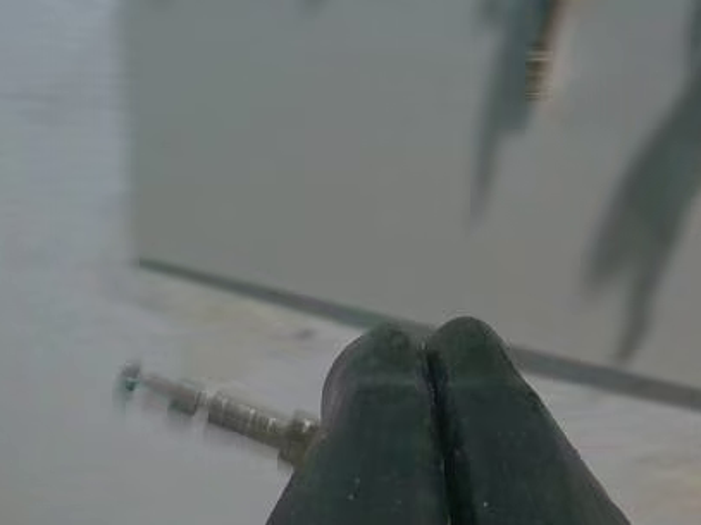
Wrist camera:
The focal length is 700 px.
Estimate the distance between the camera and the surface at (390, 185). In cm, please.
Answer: 27.0
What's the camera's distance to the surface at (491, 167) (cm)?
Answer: 25.2
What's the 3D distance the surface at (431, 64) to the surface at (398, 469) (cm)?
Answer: 20.9
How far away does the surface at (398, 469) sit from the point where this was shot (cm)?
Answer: 6.4
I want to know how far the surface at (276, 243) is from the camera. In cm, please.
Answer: 30.1
